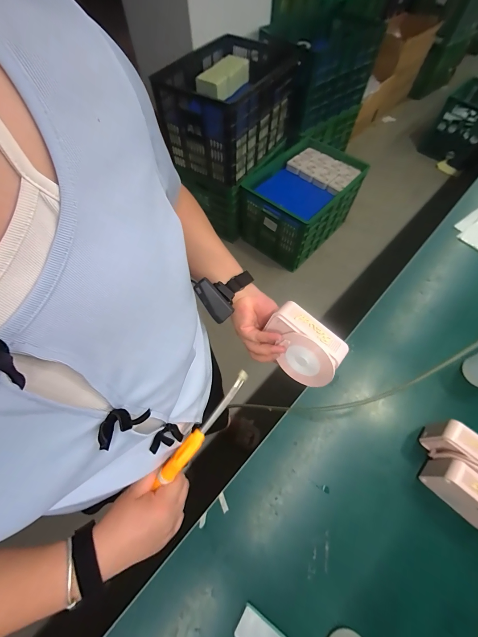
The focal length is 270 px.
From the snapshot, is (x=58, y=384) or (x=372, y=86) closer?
(x=58, y=384)

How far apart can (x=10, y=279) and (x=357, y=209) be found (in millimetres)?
2077

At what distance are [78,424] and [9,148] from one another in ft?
0.621

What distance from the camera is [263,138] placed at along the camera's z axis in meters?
1.444

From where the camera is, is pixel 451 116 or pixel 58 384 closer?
pixel 58 384

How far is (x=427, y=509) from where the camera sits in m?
0.500

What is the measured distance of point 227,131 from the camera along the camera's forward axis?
1195 mm

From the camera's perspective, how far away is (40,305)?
0.587ft

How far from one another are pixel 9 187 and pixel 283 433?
0.582 meters

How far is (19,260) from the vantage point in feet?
0.542

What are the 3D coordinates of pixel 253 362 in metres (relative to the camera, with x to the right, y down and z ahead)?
(0.074, 0.228, 1.372)

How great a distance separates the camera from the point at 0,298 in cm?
16.4

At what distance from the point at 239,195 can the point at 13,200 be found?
4.847 feet

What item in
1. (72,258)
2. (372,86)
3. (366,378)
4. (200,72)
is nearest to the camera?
(72,258)

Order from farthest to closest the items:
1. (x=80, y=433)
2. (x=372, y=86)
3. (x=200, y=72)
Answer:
(x=372, y=86)
(x=200, y=72)
(x=80, y=433)

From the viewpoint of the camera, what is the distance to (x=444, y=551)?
0.466 m

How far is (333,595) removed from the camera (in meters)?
0.454

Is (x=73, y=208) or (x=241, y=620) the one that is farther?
(x=241, y=620)

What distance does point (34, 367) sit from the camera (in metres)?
0.188

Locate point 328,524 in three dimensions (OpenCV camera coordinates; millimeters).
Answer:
(167, 383, 496)

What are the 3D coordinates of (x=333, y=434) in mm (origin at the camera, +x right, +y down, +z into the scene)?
(204, 251, 575)

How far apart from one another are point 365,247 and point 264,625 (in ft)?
5.921

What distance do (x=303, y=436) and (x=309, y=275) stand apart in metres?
1.441
